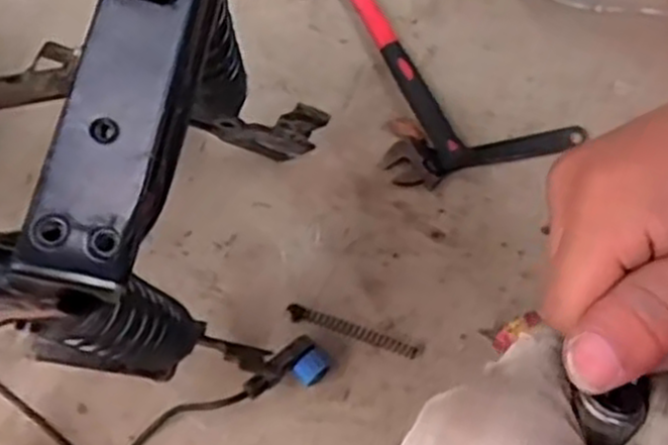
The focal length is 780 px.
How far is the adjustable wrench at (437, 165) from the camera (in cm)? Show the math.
Opposite edges: (386, 152), (584, 141)
True size parallel to the image plane ≈ 19.8 cm
Apparent size = sqrt((584 - 386)^2 + (152 - 141)^2) = 198 px
Depth = focal length * true size / apparent size = 780 * 19.8 / 198 = 78.0 cm
